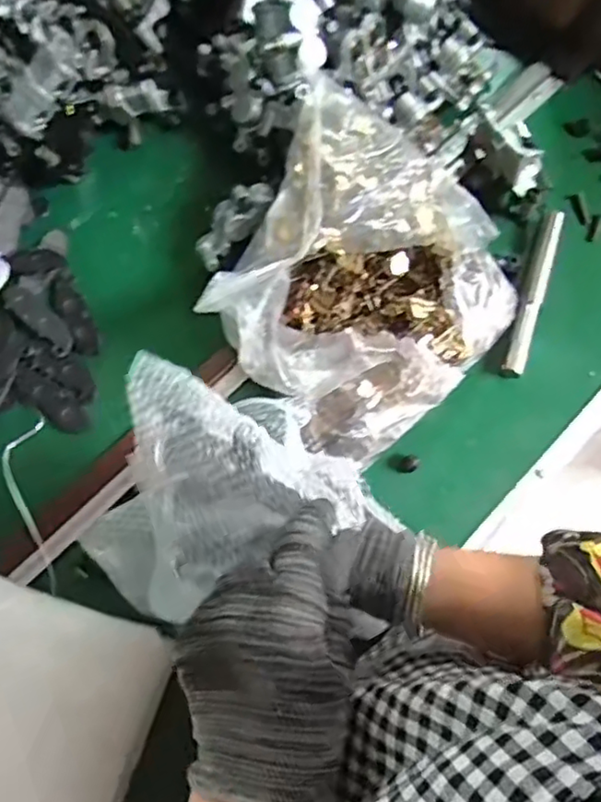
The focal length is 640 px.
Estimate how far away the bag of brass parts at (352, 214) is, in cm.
56.6
